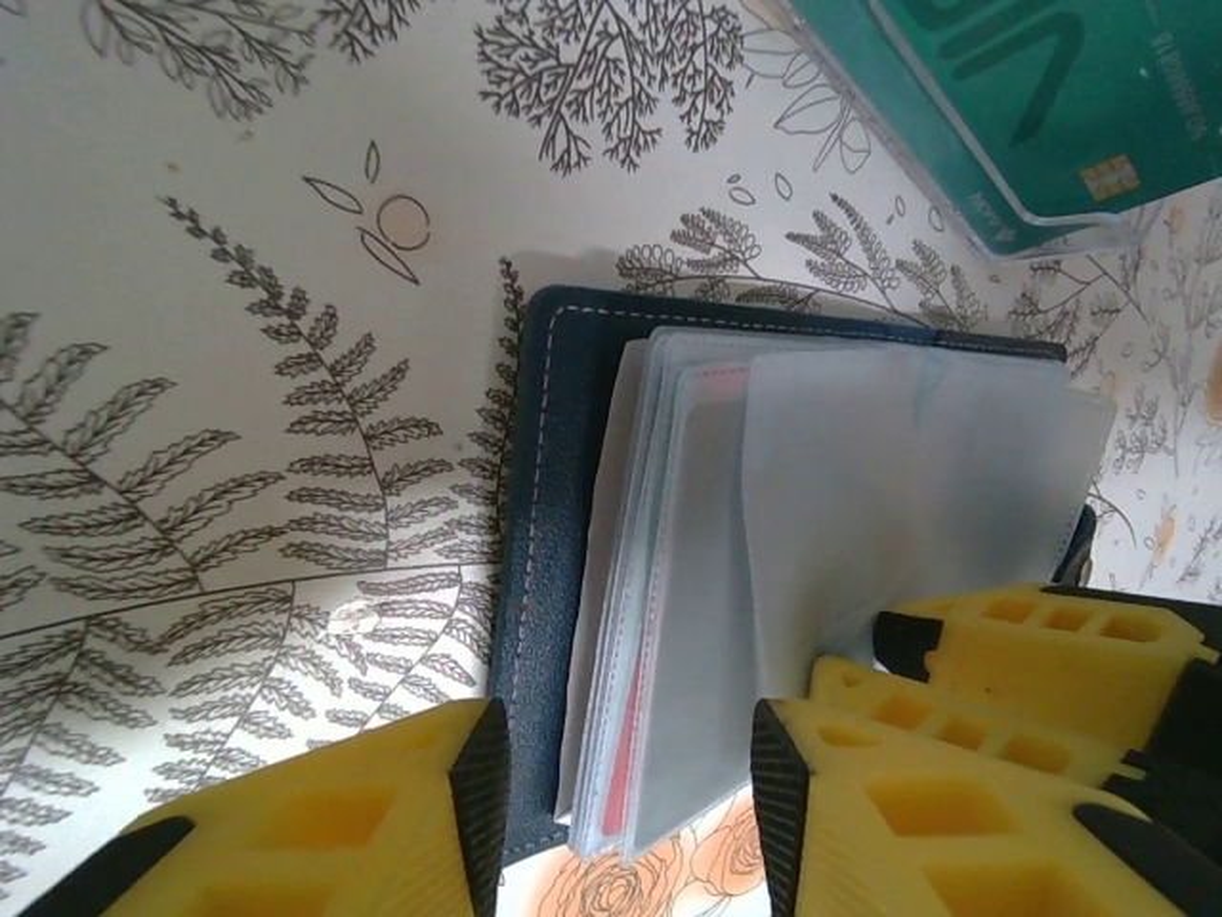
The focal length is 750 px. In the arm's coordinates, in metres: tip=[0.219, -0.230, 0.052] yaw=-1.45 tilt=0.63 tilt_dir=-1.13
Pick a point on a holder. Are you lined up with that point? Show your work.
Holder: pixel (526, 575)
Going straight down, the gripper lands at: (502, 621)
Gap right in the picture ≈ 0.004 m
Gap up in the picture ≈ 0.008 m
Picture right, in the arm's axes = (cos(yaw), sin(yaw)) = (cos(-1.45), sin(-1.45)) = (0.121, -0.993)
Picture up, in the arm's axes = (-sin(yaw), cos(yaw)) = (0.993, 0.121)
Move = gap right × picture right + gap up × picture up = 0.004 × (0.121, -0.993) + 0.008 × (0.993, 0.121) = (0.008, -0.003) m
New position = tip + move = (0.219, -0.230) + (0.008, -0.003) = (0.227, -0.233) m
Distance to move = √(0.008² + (-0.003)²) = 0.009 m
Lined up (within 0.02 m)? 0.009 < 0.02, so yes
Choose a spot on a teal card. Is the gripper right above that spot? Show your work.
Teal card: pixel (993, 98)
Going straight down, the gripper lands at: (502, 621)
Gap right in the picture ≈ 0.095 m
Gap up in the picture ≈ 0.085 m
Picture right, in the arm's axes = (cos(yaw), sin(yaw)) = (cos(-1.45), sin(-1.45)) = (0.121, -0.993)
Picture up, in the arm's axes = (-sin(yaw), cos(yaw)) = (0.993, 0.121)
Move = gap right × picture right + gap up × picture up = 0.095 × (0.121, -0.993) + 0.085 × (0.993, 0.121) = (0.096, -0.084) m
New position = tip + move = (0.219, -0.230) + (0.096, -0.084) = (0.315, -0.314) m
Distance to move = √(0.096² + (-0.084)²) = 0.128 m
Lined up (within 0.02 m)? 0.128 ≥ 0.02, so no
